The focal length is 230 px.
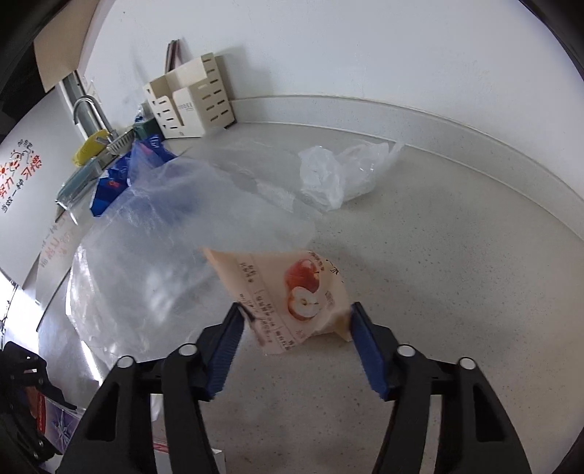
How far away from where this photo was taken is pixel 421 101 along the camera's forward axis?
0.693 feet

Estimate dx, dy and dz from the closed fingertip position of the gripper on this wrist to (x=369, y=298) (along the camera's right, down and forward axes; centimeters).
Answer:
(5.0, -0.6, 1.3)

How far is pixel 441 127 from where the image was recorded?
21.6cm

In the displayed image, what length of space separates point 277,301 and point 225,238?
0.104 meters

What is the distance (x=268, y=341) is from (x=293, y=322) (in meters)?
0.017

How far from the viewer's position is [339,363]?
4.70 inches

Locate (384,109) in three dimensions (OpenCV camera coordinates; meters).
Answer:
(0.127, -0.197, 0.248)

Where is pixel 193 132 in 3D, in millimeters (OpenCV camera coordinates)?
(-194, -235, 367)

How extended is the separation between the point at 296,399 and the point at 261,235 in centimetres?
12.8

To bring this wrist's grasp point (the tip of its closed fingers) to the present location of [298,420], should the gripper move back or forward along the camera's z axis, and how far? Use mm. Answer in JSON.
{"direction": "back", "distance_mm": 28}

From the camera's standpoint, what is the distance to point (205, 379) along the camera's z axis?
6.5cm

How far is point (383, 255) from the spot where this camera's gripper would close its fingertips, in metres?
0.082

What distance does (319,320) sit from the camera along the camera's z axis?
11.0cm

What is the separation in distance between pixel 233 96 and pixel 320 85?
193 mm

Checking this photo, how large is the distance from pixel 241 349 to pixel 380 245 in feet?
0.413

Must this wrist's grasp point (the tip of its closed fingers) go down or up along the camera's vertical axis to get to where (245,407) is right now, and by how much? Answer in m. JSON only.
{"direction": "down", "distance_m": 0.055}

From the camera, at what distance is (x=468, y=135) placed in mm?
198

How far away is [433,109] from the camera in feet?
0.682

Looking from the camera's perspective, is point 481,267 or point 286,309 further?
point 481,267

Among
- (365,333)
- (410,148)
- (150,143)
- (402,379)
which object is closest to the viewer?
(402,379)

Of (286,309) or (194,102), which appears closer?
(286,309)

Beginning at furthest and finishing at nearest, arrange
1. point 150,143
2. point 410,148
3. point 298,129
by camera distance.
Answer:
point 298,129 → point 410,148 → point 150,143

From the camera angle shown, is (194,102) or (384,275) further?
(194,102)

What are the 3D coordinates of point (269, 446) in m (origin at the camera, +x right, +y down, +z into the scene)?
(-0.013, 0.109, 0.092)

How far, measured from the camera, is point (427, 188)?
0.201 meters

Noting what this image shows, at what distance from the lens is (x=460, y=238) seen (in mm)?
159

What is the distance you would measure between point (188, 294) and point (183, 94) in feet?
1.192
